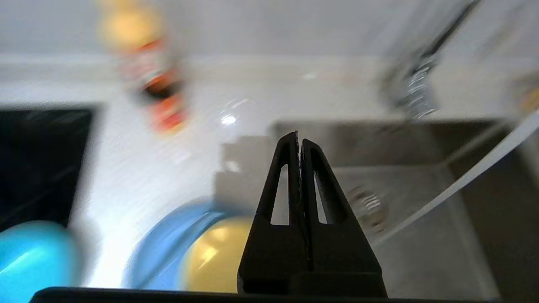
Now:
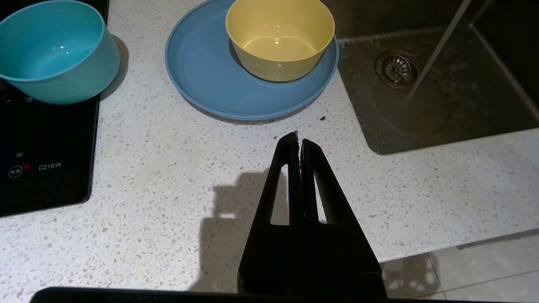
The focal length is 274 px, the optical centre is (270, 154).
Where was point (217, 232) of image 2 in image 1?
out of view
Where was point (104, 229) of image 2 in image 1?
out of view
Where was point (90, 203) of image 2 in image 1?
out of view
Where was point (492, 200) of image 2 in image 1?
out of view
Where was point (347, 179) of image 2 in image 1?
out of view
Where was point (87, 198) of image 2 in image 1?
out of view
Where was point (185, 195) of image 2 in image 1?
out of view
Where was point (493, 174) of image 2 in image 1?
out of view
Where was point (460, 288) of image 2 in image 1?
out of view
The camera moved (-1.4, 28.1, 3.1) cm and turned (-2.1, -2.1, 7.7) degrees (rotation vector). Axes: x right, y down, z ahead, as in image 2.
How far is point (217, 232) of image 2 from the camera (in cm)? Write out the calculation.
Same point in image 1: out of view, so can't triangulate
Estimated depth ≈ 25.2 cm
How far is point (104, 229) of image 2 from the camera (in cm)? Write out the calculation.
Same point in image 1: out of view, so can't triangulate
Estimated depth ≈ 25.1 cm
